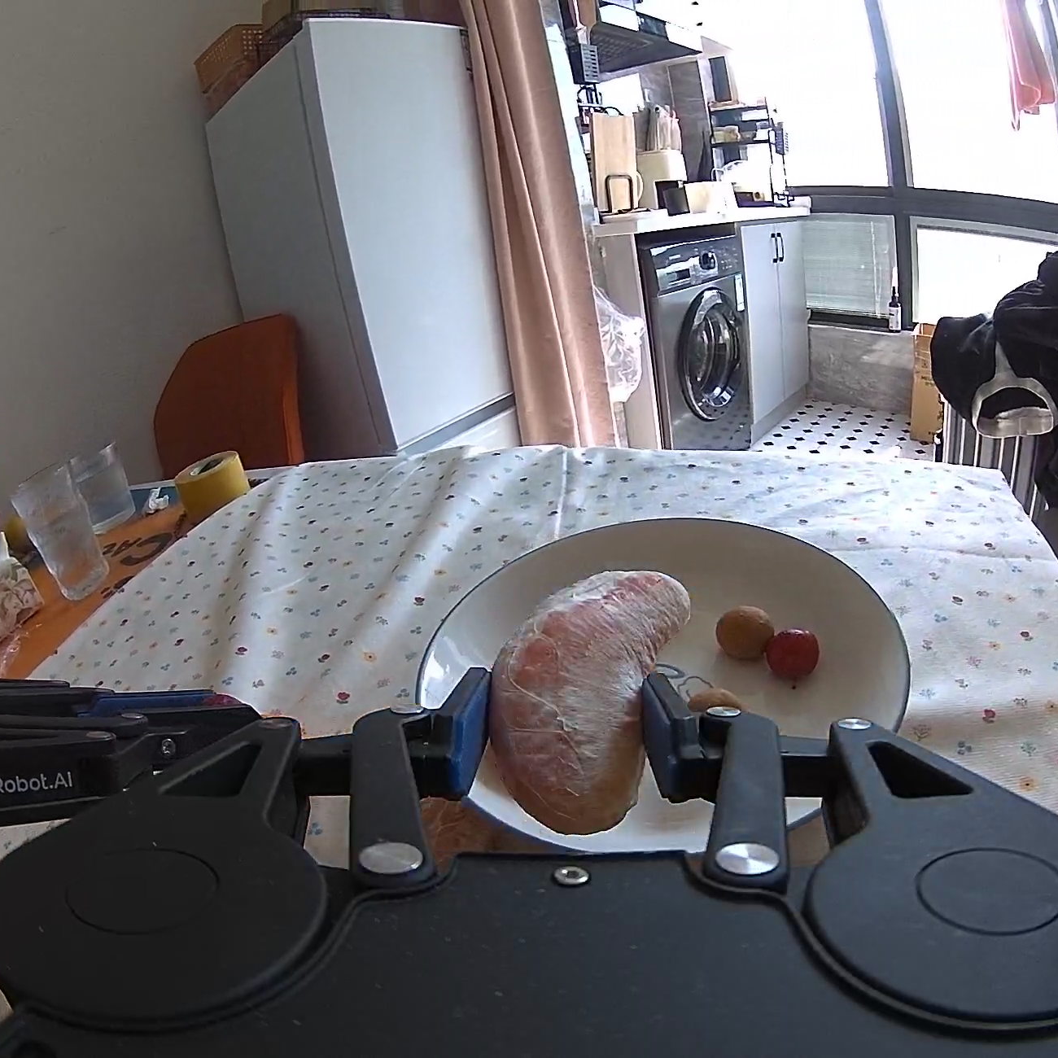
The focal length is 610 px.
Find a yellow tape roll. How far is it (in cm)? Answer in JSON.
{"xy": [212, 493], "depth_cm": 55.1}
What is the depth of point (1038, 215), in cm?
162.3
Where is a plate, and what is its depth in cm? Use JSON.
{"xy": [863, 603], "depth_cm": 25.1}
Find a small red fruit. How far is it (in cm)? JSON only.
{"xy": [791, 652], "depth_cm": 25.0}
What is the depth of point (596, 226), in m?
1.469
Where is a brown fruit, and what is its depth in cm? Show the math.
Pixel: (745, 631)
Endpoints: (730, 658), (755, 607)
Size in pixels = sqrt((755 - 730)^2 + (658 - 607)^2) = 57 px
Physical size: about 2.6 cm
Distance = focal length * physical size / size in pixels = 610 * 2.6 / 57 = 27.8 cm
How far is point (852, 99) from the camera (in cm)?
191.5
